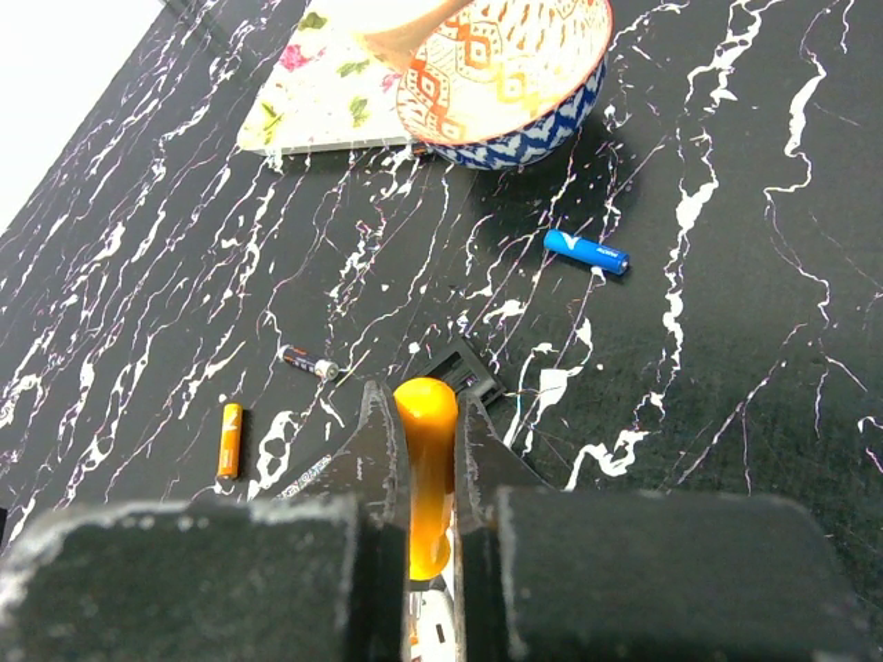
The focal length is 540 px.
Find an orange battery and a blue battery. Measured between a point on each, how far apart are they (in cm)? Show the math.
Orange battery: at (231, 433), depth ≈ 31.0 cm
Blue battery: at (587, 251), depth ≈ 25.9 cm
Offset across the image ≈ 21.4 cm
Depth offset = 31.0 - 25.9 = 5.1 cm
Distance = √(offset across the image² + depth offset²) = √(21.4² + 5.1²) = 22.0 cm
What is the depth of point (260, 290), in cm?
36.7
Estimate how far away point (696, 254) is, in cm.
24.5
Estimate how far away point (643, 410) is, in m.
0.225
